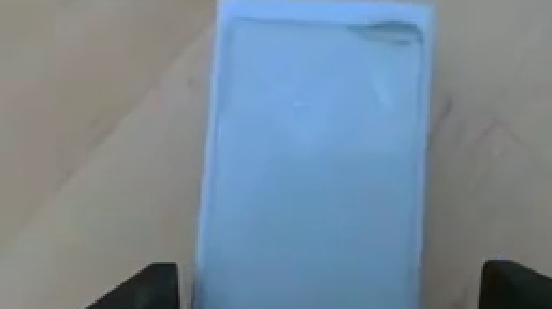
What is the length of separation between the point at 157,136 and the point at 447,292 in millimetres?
65

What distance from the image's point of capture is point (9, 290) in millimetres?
138

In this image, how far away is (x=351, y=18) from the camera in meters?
0.121

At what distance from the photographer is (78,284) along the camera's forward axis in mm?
137

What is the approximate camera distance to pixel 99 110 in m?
0.142

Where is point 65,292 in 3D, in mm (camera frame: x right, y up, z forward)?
(-42, -28, 137)

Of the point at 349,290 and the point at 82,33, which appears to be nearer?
the point at 349,290

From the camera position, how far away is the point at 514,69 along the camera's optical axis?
13.9 centimetres

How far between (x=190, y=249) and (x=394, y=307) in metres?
0.042

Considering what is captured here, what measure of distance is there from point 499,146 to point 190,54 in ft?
0.211

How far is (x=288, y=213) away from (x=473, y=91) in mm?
47

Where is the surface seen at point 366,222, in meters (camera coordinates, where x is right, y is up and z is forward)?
(0.016, -0.012, 0.121)

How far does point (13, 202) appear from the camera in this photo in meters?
0.140

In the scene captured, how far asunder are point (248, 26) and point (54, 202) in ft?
0.179

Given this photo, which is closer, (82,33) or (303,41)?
(303,41)

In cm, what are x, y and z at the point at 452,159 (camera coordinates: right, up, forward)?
(3.4, -0.1, 13.7)

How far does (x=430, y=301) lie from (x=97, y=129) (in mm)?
74

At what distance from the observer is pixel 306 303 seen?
120mm

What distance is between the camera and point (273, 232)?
121 millimetres

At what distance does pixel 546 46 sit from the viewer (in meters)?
0.139

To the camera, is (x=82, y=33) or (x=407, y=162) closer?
(x=407, y=162)
